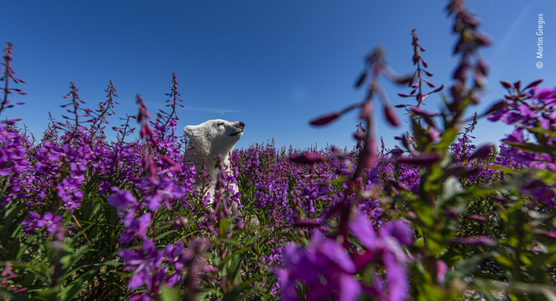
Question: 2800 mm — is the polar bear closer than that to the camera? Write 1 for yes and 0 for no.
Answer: 1

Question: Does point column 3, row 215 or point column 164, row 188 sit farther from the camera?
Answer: Point column 3, row 215.

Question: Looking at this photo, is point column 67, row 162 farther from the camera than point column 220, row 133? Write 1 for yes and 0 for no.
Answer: 0

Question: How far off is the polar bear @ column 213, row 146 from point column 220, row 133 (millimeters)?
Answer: 104 mm.

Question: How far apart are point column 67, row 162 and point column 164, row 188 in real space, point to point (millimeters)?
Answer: 438 mm.

